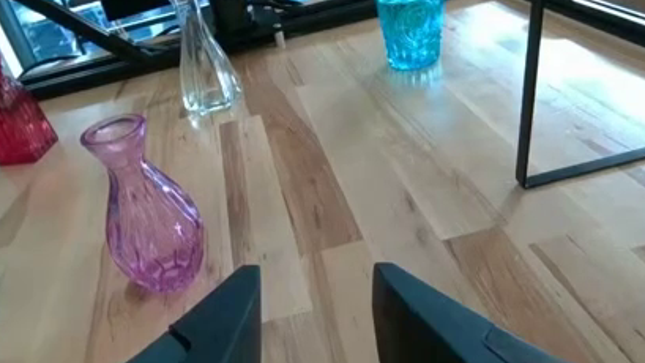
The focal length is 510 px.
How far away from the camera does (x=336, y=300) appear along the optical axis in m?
0.298

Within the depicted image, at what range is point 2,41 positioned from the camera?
2.999 m

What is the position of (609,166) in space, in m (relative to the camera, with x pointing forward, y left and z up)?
(0.369, -0.194, 0.010)

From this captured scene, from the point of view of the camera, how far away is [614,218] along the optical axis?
0.325 metres

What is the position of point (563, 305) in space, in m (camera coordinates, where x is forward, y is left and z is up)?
(0.275, -0.124, -0.064)

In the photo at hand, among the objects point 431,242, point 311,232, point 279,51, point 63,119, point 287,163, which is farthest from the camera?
point 279,51

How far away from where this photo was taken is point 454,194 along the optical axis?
0.367 m

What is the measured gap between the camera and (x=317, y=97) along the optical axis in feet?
1.777

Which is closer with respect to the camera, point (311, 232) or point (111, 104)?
point (311, 232)

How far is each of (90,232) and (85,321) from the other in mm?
101

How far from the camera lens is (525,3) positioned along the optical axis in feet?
2.215

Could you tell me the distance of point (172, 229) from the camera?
300 mm

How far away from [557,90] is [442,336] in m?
0.452

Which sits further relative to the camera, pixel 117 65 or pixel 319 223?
pixel 117 65

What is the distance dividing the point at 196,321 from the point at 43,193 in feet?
1.503

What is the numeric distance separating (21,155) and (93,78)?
8.20 inches

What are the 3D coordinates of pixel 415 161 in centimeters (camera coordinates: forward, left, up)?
(40.9, -7.1, 1.5)

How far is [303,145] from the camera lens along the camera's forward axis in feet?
1.504

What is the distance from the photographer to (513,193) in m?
0.359

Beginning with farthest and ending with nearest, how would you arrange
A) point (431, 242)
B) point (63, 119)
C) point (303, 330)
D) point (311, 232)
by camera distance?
point (63, 119), point (311, 232), point (431, 242), point (303, 330)

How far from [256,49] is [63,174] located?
32.6cm

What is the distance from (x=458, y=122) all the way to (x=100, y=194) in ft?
1.050

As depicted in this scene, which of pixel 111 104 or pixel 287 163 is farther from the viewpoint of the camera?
pixel 111 104
